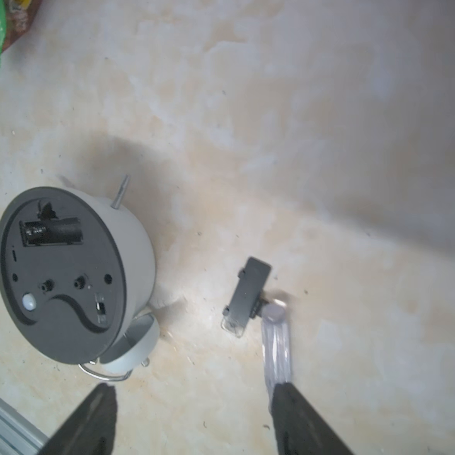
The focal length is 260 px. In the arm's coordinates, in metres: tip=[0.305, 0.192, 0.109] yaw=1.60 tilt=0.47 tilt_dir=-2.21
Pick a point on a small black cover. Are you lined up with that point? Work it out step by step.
Small black cover: at (248, 297)
Where the gripper would land: (246, 292)
Offset right in the image ≈ 0.001 m
Offset up in the image ≈ -0.003 m
Image right, in the arm's axes = (cos(yaw), sin(yaw)) = (cos(1.60), sin(1.60)) = (-0.029, 1.000)
Image up, in the arm's axes = (-sin(yaw), cos(yaw)) = (-1.000, -0.029)
Move = offset right * image right + offset up * image up = 0.001 * (-0.029, 1.000) + (-0.003) * (-1.000, -0.029) = (0.003, 0.001) m
Target = tip + move = (0.305, 0.192) + (0.003, 0.001) = (0.308, 0.193) m
Length of the move = sqrt(0.003^2 + 0.001^2) = 0.003 m
Lined up (within 0.02 m)? 0.003 < 0.02, so yes
